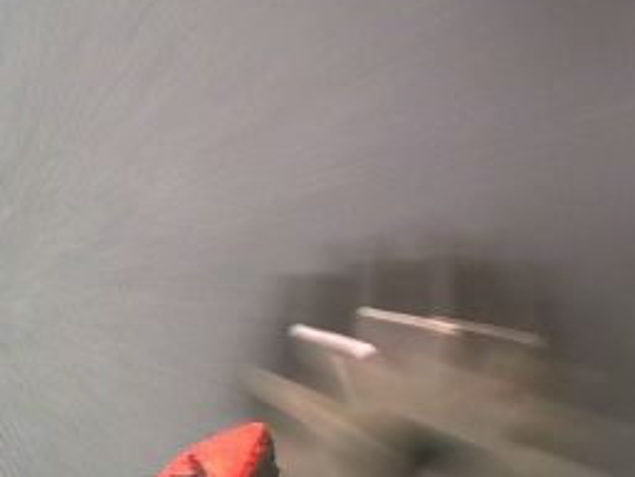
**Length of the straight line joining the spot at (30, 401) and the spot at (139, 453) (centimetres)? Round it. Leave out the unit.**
2

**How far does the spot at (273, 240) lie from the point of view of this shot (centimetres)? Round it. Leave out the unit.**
17

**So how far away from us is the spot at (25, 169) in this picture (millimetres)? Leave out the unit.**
164

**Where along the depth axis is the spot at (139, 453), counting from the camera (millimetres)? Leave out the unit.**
193

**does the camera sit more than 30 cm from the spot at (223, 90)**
No.

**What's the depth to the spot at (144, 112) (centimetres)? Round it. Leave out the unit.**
16

